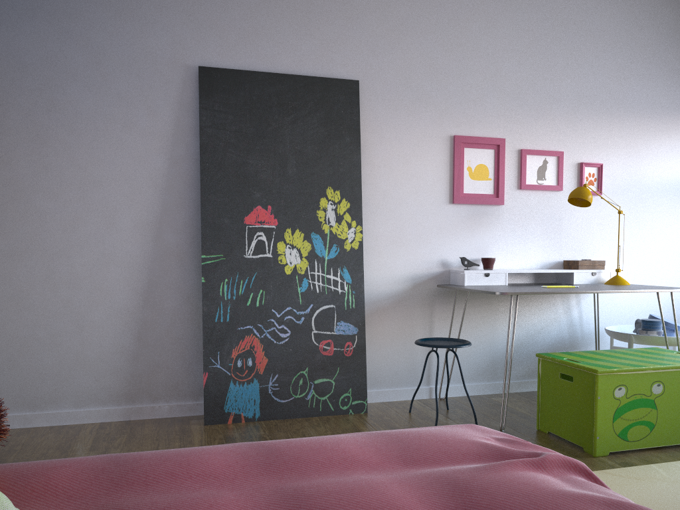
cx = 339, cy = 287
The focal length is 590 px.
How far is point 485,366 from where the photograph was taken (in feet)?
13.1

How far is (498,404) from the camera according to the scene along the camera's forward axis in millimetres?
3726

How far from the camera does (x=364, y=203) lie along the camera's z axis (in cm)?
368

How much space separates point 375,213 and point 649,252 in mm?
2147

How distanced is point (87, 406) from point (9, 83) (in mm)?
1785

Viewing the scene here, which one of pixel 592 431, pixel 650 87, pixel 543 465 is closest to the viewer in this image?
pixel 543 465

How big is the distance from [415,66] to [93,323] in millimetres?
2489

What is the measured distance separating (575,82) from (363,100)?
1561 millimetres

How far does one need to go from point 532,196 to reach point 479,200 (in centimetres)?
42

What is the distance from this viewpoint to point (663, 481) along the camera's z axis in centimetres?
246

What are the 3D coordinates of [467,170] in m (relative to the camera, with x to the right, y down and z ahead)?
(0.84, -0.77, 3.86)

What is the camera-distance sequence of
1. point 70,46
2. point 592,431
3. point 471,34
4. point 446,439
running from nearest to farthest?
point 446,439 < point 592,431 < point 70,46 < point 471,34

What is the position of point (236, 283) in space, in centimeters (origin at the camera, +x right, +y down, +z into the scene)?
(-59, -2, 334)

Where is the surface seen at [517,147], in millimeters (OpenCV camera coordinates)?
(1198, -942, 3967)

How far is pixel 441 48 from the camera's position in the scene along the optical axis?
377 centimetres

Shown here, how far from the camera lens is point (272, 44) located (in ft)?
11.4

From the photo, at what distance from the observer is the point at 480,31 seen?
384 centimetres

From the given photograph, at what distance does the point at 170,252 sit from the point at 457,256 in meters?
1.82

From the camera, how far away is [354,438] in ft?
5.18

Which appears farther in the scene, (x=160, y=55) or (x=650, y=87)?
(x=650, y=87)

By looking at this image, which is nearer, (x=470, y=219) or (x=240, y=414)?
(x=240, y=414)

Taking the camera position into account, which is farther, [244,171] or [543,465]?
[244,171]

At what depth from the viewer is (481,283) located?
12.2 ft
